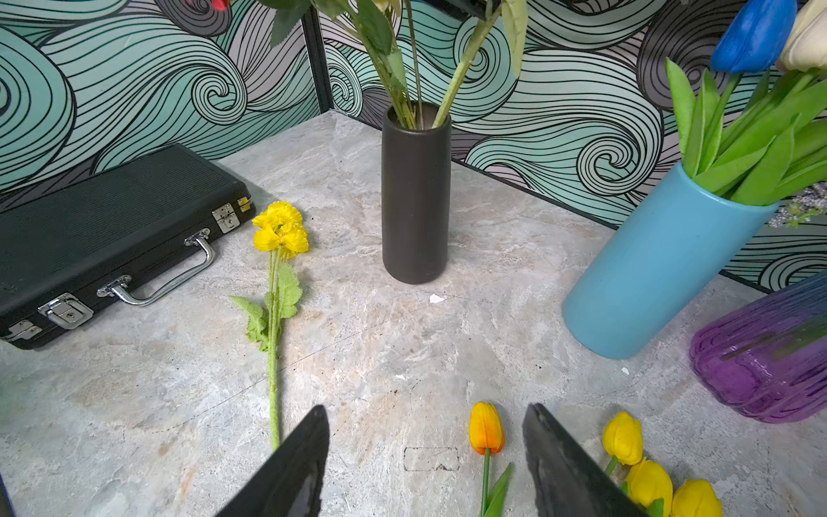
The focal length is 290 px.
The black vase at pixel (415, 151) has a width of 8.1 cm.
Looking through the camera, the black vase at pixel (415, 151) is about 29.7 cm away.
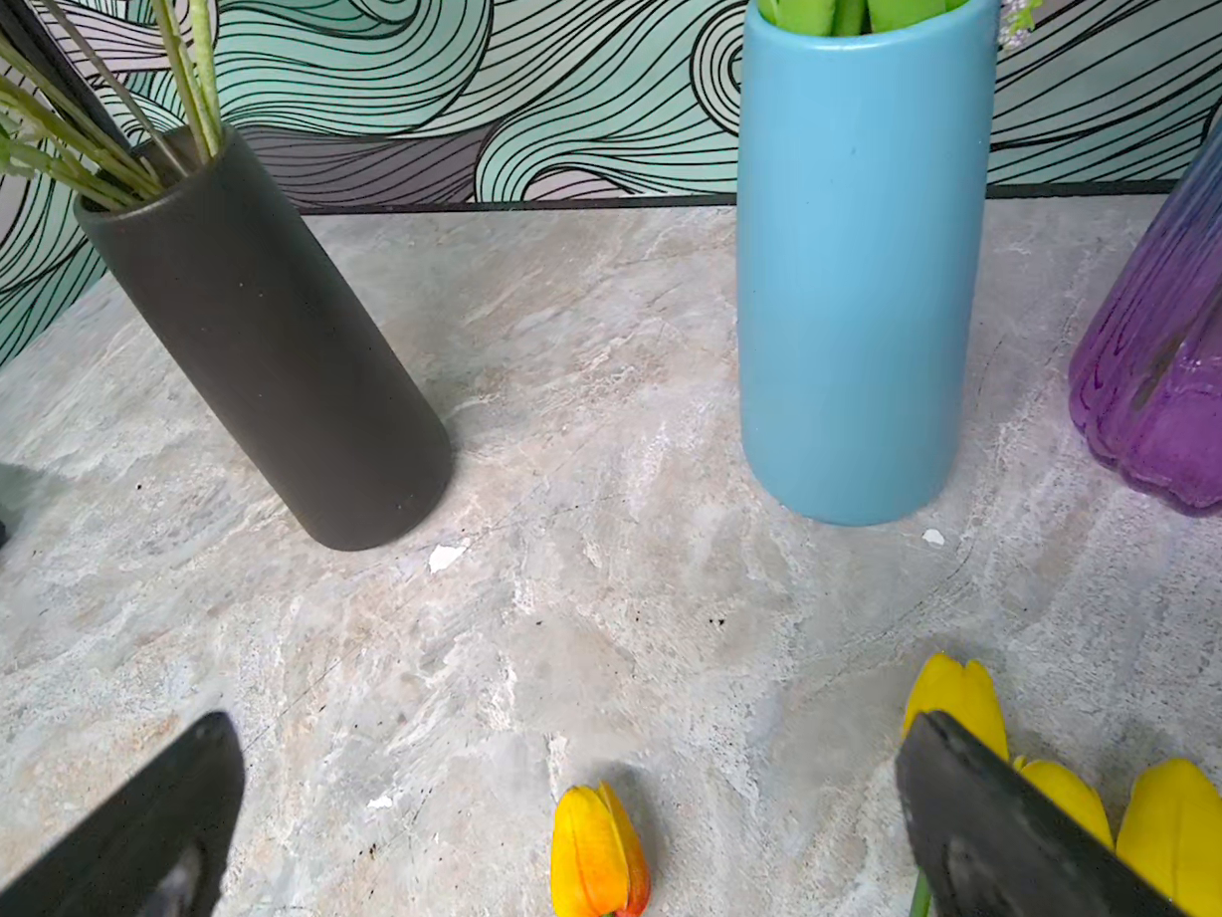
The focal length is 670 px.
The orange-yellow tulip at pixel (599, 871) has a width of 3.3 cm.
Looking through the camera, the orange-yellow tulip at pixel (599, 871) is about 23.6 cm away.
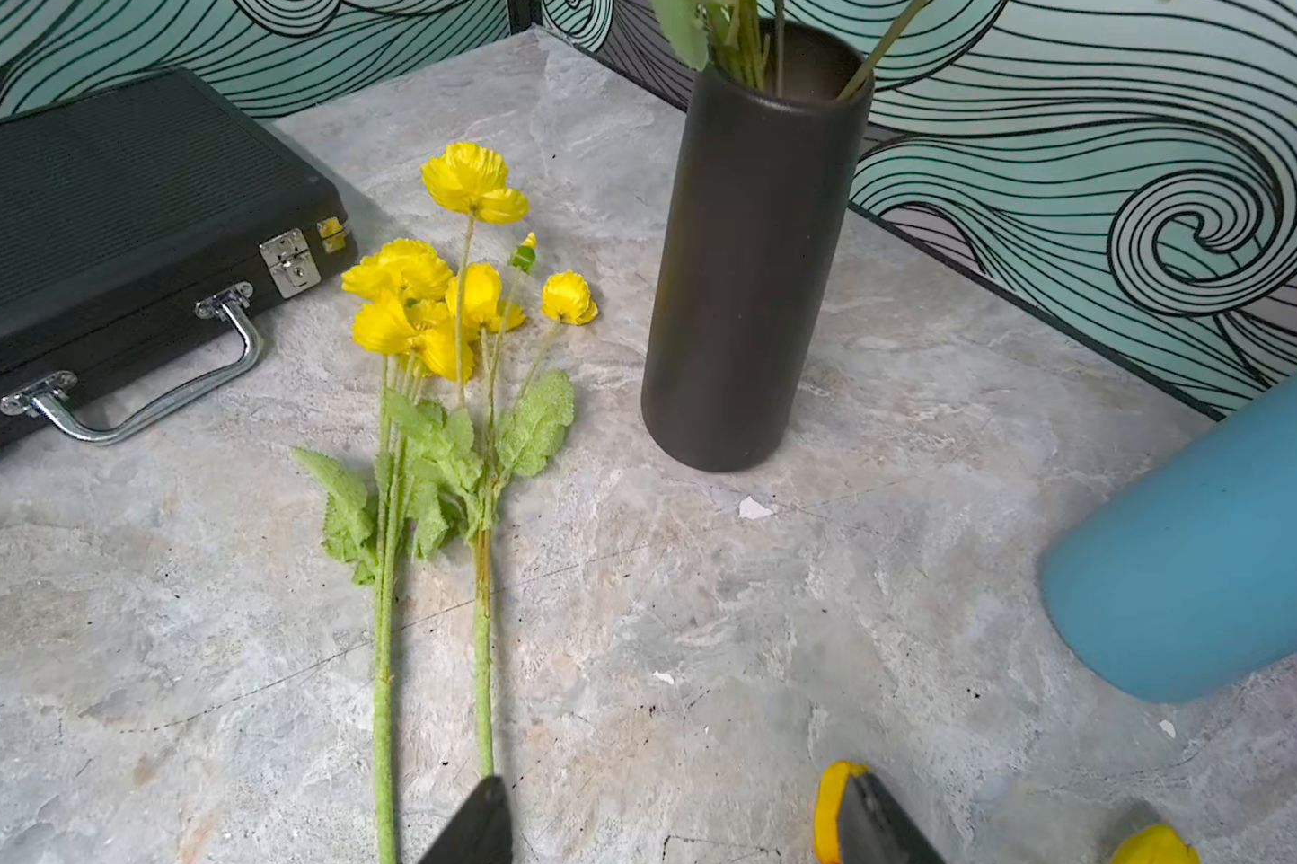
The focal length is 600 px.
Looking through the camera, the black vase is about 24.1 cm away.
